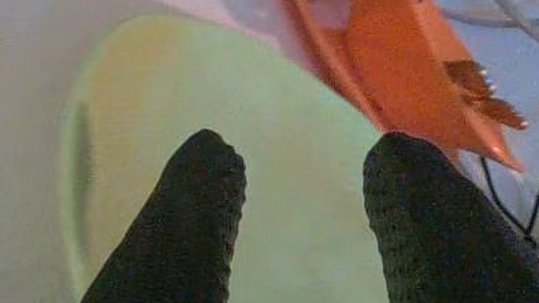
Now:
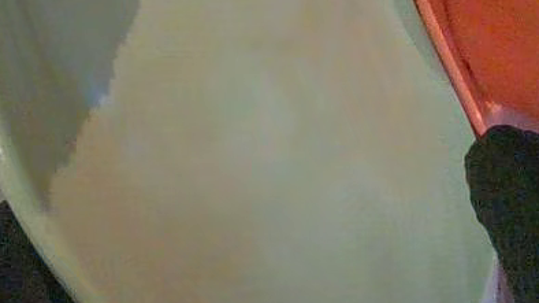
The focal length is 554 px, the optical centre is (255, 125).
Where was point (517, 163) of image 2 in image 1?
on the gripper
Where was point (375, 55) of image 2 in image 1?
[304, 115]
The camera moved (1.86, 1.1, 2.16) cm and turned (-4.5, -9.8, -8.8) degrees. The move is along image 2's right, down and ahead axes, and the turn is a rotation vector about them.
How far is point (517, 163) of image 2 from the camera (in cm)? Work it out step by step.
In image 1: it moves with the camera, so can't triangulate
Depth ≈ 8.6 cm
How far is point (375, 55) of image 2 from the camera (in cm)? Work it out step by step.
In image 1: (304, 115)
Lens distortion: small
With the camera's turn undone = (304, 115) rotated by (4.5, 9.8, 8.8) degrees = (406, 86)
Shift in x = 406 − 375 = 31 px
Pixels from centre = 406 − 255 = 151 px
Depth = (focal length × move right − pixels from centre × move ahead) / shift = (554 × 1.86 − 151 × 2.16) / 31 = (1030.44 − 326.16) / 31 = 704.28 / 31 = 22.7 cm
